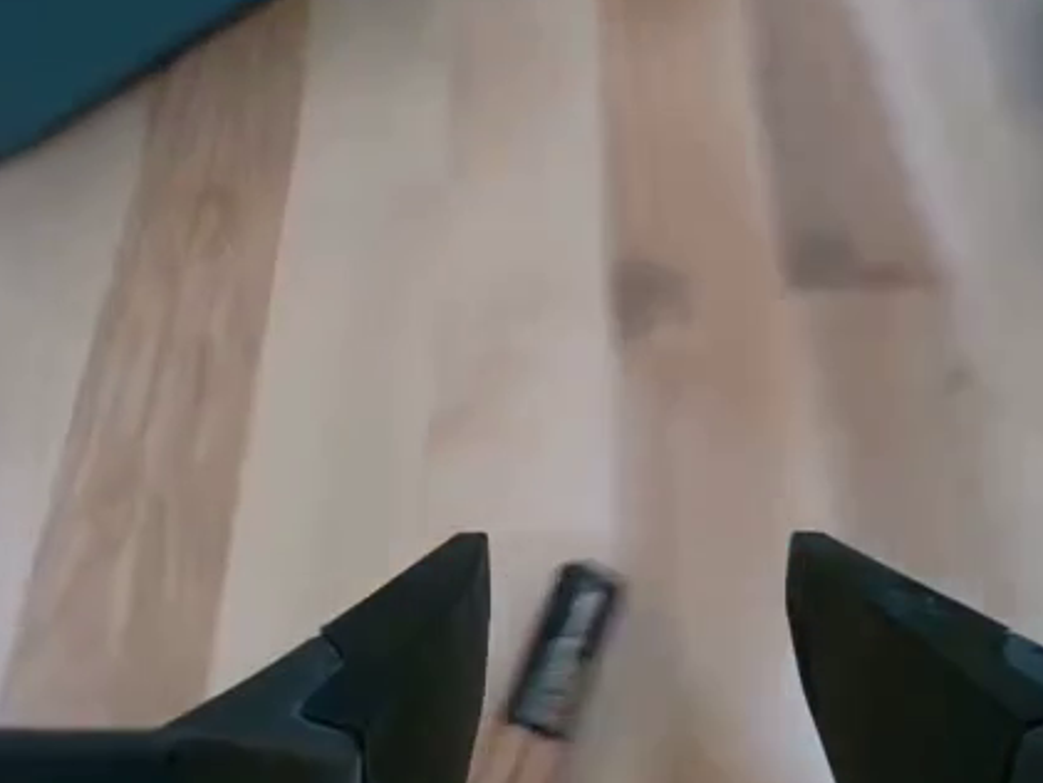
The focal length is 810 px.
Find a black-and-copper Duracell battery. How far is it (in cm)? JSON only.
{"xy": [533, 734], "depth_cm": 15.4}
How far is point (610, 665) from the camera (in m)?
0.16
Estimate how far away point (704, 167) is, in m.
0.21
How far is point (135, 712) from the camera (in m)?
0.16
